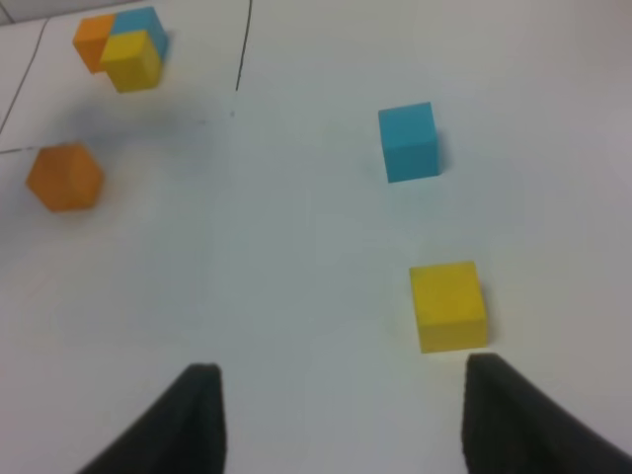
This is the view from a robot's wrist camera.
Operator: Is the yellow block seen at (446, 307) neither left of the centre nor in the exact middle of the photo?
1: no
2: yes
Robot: 2
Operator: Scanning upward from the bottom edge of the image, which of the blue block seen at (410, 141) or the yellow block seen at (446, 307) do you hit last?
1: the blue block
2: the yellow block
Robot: 1
